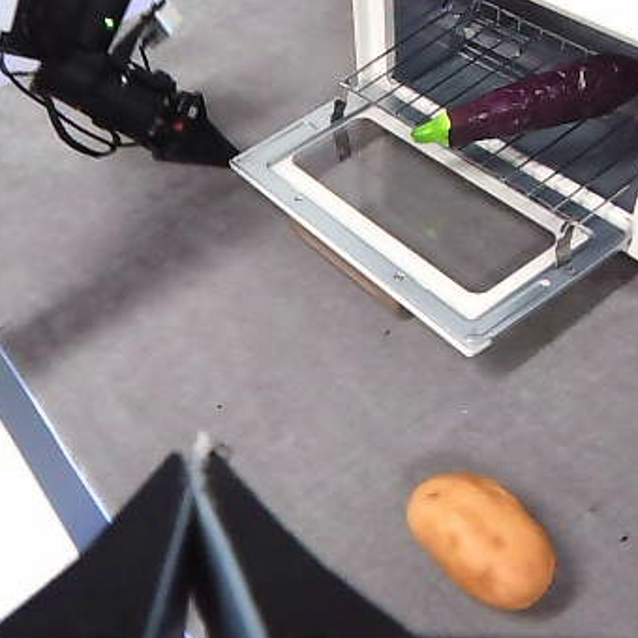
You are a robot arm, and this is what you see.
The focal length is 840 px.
Consider the eggplant. Is the potato to its right or its left in the image? Left.
Looking at this image, is the potato too wide for a gripper whose fingers open to 8cm? Nope.
For the eggplant to reach the potato, which vertical direction in the image does it need to move? Down.
